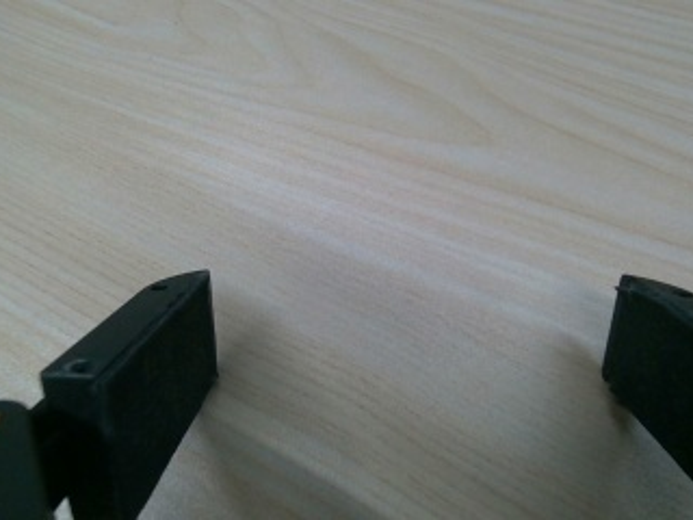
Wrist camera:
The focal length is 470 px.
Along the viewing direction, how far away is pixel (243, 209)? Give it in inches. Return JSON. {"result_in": 4.8}
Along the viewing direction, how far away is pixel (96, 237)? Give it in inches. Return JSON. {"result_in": 4.7}
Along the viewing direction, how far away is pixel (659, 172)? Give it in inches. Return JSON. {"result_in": 4.9}
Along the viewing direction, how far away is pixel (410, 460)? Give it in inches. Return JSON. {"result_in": 3.6}
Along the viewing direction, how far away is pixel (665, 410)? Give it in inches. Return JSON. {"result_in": 2.8}
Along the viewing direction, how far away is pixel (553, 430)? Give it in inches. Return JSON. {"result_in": 3.7}
